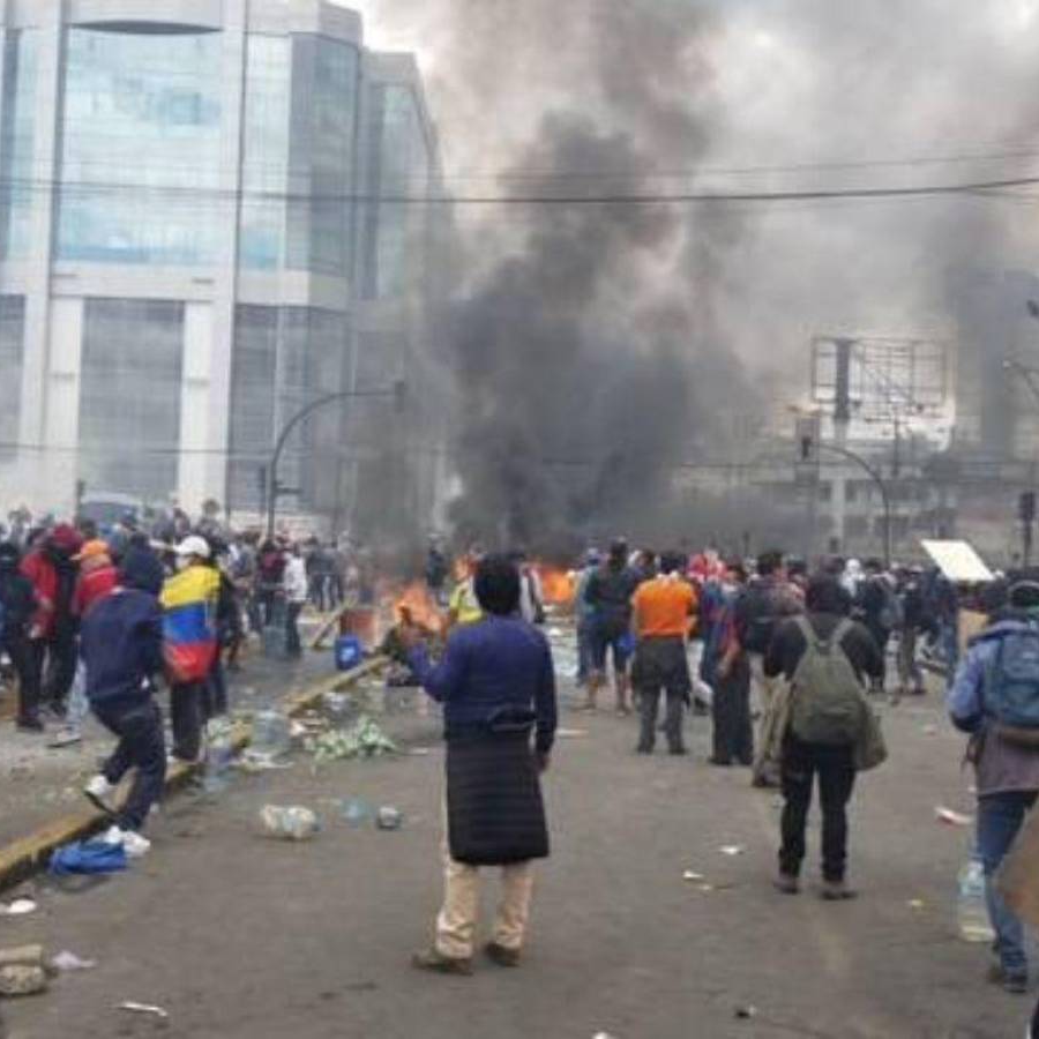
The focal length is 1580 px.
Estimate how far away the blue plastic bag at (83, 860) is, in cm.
723.8
